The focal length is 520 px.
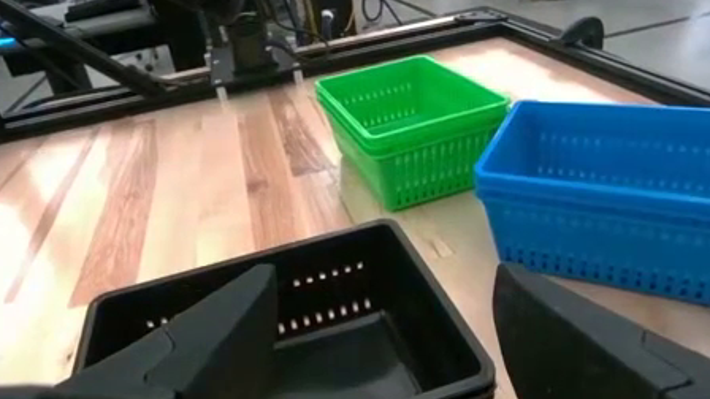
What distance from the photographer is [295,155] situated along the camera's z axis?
51.5 centimetres

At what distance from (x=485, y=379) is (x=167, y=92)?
2.129 ft

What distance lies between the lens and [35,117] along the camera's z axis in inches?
27.28

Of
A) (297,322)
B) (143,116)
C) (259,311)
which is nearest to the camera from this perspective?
(259,311)

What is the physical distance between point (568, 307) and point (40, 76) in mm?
1140

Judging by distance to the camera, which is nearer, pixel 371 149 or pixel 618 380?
pixel 618 380

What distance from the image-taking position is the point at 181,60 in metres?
1.087

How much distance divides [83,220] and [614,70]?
1.867ft

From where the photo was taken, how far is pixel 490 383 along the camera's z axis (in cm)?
19.2

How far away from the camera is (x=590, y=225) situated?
0.970 feet

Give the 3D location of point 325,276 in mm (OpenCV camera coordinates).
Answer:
(-17, 42, 283)

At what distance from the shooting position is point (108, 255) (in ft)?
1.314

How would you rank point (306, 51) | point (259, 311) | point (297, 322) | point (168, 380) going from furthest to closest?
point (306, 51) → point (297, 322) → point (259, 311) → point (168, 380)

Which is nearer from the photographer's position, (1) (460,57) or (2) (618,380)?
(2) (618,380)

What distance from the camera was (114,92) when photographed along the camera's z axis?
73.8 cm

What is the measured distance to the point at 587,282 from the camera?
31.8 centimetres

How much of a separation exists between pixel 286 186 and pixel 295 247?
0.645 feet

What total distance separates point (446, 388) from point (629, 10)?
3.749 meters

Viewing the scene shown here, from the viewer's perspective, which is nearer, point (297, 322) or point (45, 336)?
point (297, 322)

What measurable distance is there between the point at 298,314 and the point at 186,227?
0.179 meters

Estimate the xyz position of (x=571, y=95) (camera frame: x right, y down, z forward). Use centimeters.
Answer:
(23.2, -11.2, 55.8)

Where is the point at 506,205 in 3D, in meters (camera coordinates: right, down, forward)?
(0.091, 0.003, 0.314)

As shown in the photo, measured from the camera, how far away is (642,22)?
304.5cm
